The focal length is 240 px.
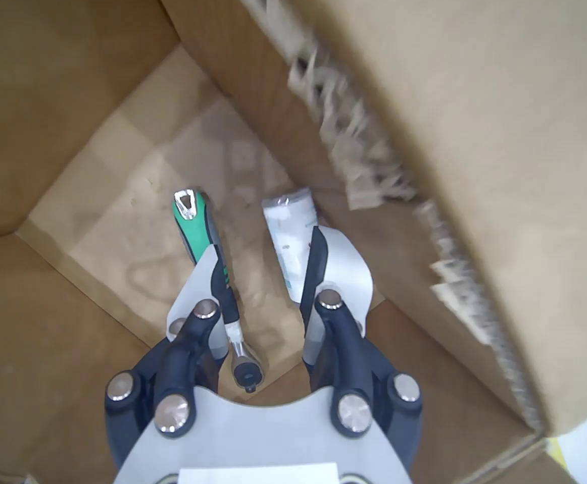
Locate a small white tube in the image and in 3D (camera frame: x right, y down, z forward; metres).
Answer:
(290, 226), at (-0.003, -0.009, 0.172)

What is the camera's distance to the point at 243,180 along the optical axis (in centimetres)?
20.6

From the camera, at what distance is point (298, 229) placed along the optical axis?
0.572ft

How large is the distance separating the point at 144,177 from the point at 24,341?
5.80 inches

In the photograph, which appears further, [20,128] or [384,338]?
[384,338]

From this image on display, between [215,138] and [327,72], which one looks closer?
[327,72]

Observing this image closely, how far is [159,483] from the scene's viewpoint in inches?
1.79

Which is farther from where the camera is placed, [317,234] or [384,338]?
[384,338]

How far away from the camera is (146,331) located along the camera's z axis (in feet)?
0.766

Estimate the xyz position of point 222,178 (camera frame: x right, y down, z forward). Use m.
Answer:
(-0.061, -0.052, 0.203)

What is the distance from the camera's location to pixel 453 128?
0.209ft

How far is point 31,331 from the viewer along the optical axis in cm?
16.2

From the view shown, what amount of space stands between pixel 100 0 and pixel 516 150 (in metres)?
0.170

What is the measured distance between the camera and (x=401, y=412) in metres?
0.064

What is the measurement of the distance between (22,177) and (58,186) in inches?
1.69

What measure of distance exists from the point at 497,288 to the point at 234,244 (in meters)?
0.185

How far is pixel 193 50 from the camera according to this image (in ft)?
0.502

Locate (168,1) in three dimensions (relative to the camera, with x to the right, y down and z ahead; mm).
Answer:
(-63, -122, 108)

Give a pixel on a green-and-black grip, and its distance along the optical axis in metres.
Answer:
(202, 221), 0.188 metres
